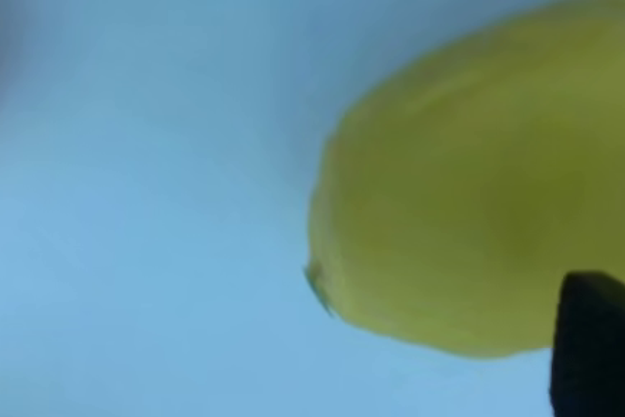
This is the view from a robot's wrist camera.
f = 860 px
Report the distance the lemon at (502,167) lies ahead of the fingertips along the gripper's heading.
Roughly 28 mm.
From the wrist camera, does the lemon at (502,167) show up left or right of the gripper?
Right.
